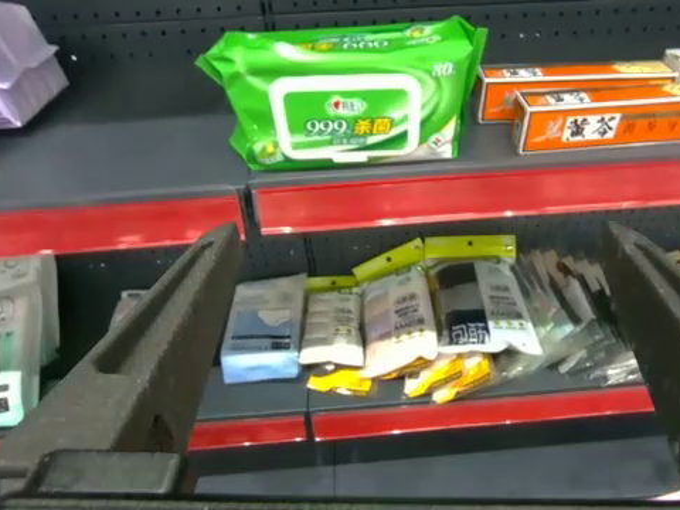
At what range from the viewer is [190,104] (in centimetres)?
53.8

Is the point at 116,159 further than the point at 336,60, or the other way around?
the point at 116,159

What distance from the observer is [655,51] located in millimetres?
542

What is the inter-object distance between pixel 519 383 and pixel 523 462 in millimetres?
411

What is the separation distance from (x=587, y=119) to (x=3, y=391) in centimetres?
82.5

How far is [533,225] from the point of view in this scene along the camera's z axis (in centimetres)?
81.1

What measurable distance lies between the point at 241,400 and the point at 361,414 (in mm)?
183

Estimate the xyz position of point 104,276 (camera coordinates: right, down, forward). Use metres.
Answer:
(-0.418, 0.040, 0.877)

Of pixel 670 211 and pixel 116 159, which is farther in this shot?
pixel 670 211

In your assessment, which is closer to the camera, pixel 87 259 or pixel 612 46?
pixel 612 46

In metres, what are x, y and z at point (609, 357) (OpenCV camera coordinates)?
(0.408, 0.156, 0.673)

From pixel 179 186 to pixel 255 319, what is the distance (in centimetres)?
38.8

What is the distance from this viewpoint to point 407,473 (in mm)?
976

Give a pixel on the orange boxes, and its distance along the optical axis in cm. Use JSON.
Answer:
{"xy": [609, 106], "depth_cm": 37.6}

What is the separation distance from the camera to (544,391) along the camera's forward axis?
2.175 ft

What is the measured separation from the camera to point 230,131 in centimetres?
48.3

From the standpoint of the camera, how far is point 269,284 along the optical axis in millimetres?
817

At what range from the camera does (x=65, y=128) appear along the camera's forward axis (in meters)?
0.514
